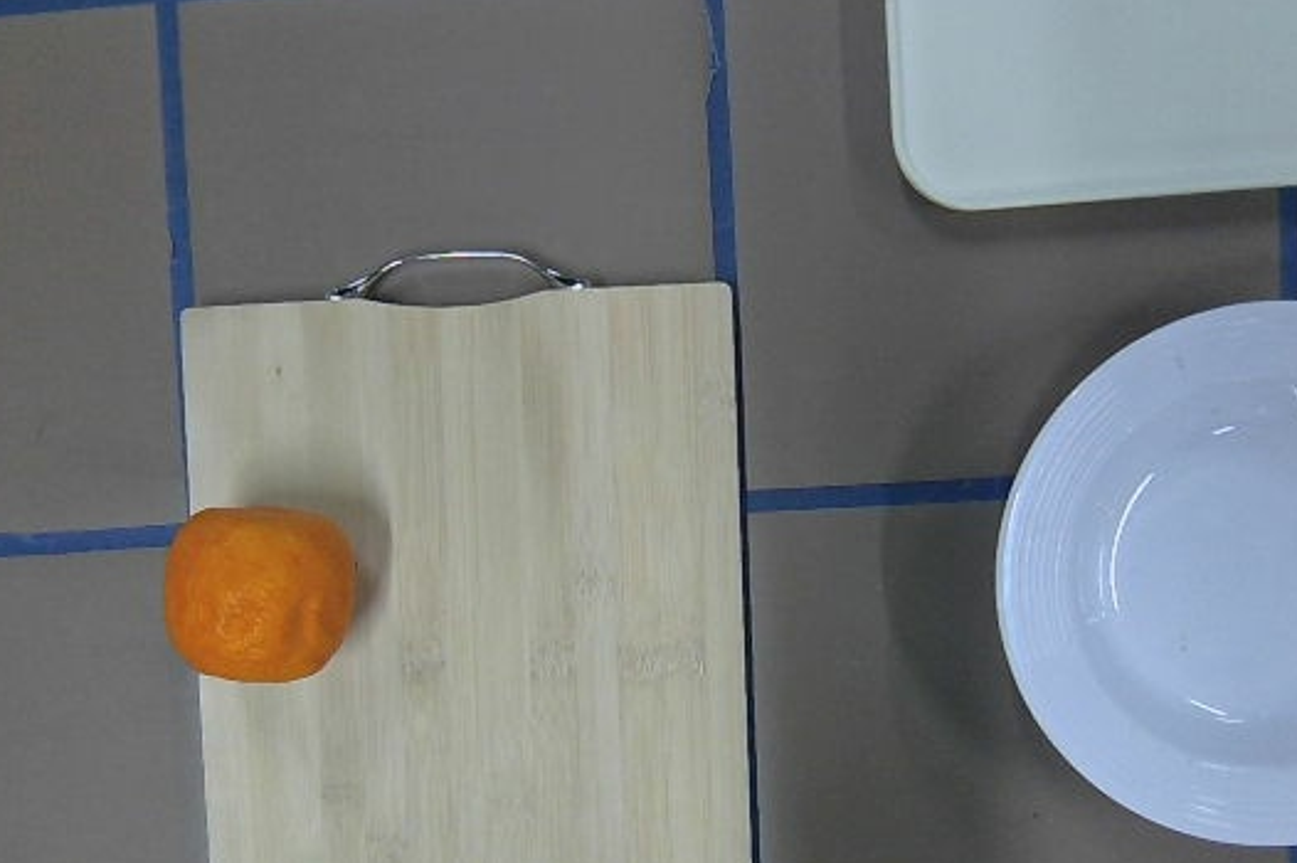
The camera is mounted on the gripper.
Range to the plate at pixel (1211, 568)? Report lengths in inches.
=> About 19.4 in.
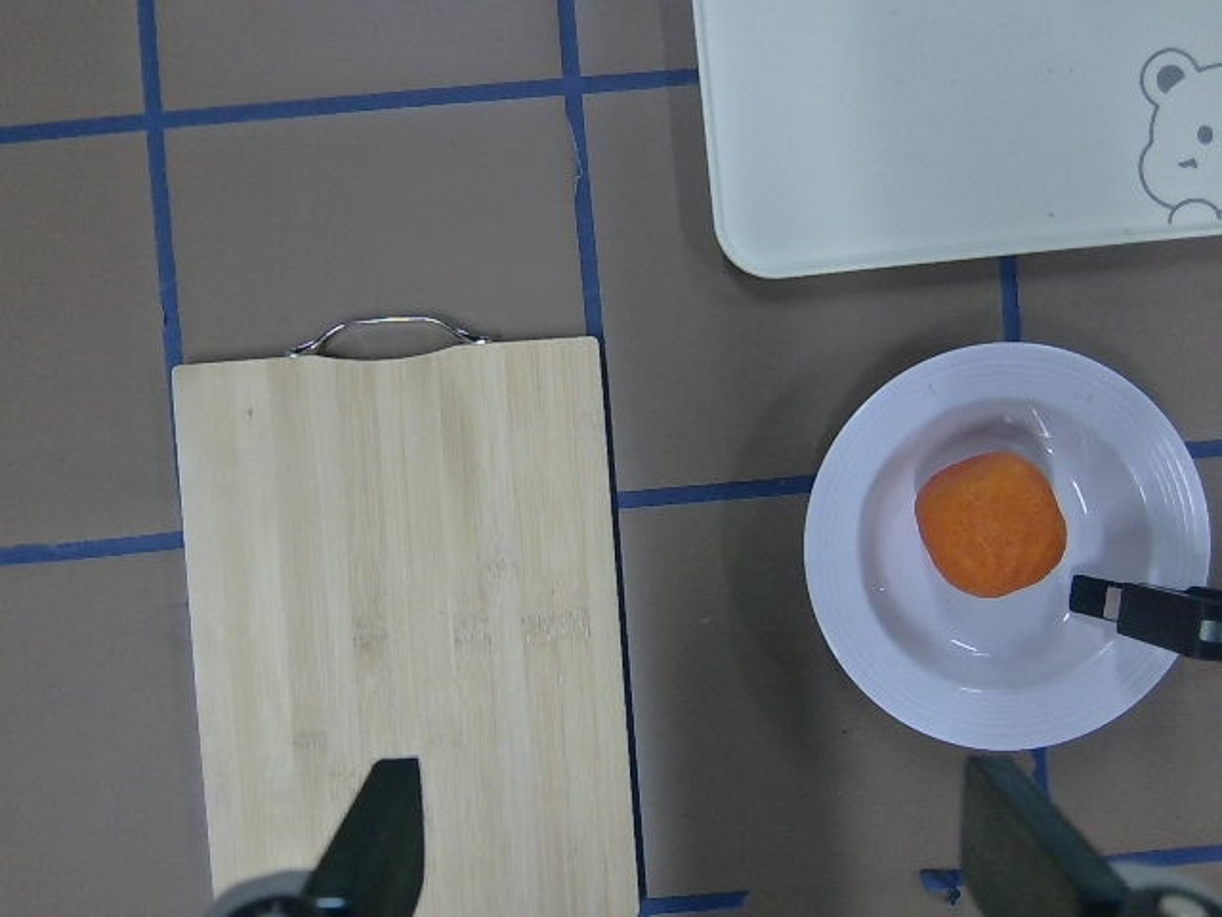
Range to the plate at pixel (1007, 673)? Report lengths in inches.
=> About 19.7 in.
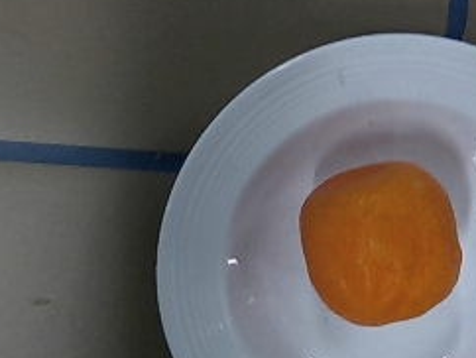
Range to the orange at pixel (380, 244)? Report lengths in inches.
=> About 15.3 in.
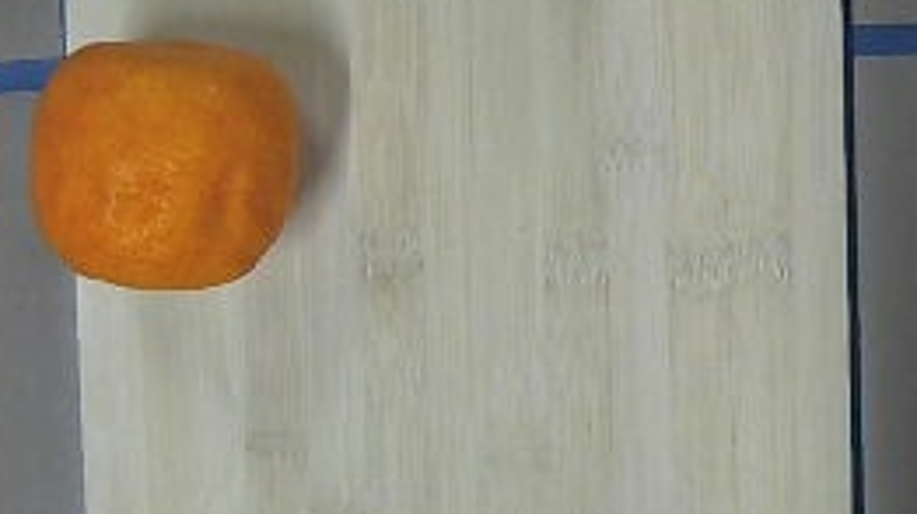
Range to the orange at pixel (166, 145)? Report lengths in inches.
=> About 17.3 in.
